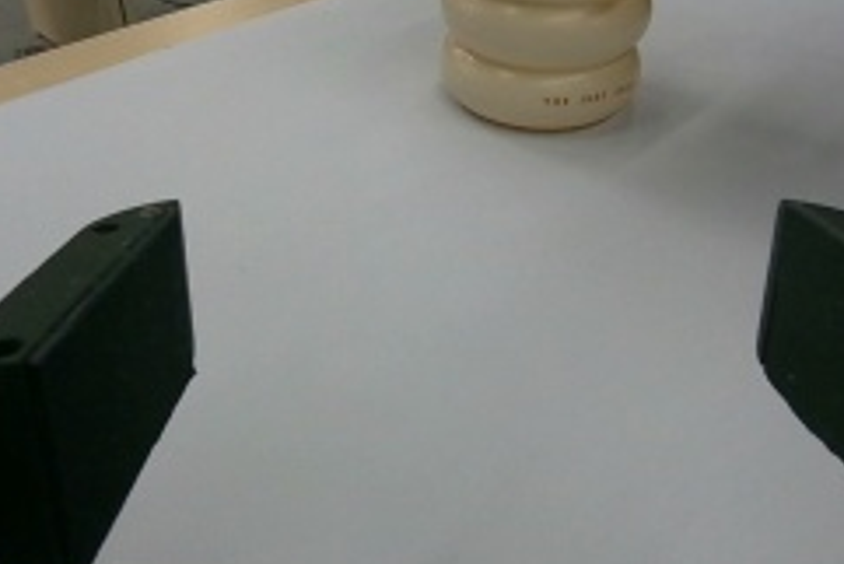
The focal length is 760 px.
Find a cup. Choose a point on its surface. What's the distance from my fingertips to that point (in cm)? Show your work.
Where the fingertips would meet: at (481, 239), depth ~ 11.4 cm
Cup: at (548, 5), depth ~ 33.8 cm
Ahead = object depth - fingertip depth = 33.8 - 11.4 = 22.4 cm
Right of the fingertips ~ 4.9 cm
Down from the fingertips ~ -8.9 cm
Straight-line distance = sqrt(ahead**2 + right**2 + down**2) = sqrt(22.4**2 + 4.9**2 + (-8.9)**2) = 24.6 cm
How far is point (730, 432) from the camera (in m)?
0.231
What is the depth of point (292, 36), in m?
0.472
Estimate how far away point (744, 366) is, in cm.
25.3
